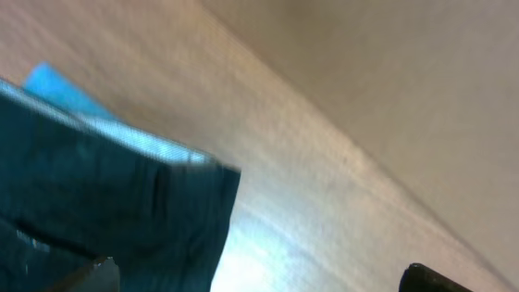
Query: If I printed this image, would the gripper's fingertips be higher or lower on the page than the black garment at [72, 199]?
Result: lower
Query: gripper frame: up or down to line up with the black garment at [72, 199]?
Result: down
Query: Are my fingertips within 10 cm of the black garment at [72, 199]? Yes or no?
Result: no
